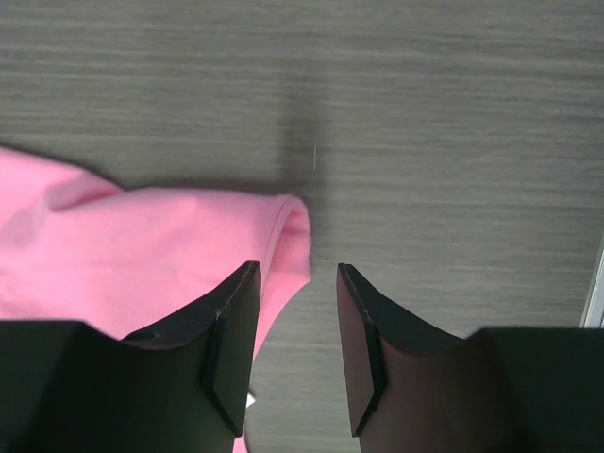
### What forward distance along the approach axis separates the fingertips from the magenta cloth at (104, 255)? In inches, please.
1.9 inches or so.

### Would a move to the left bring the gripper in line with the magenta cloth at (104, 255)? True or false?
true

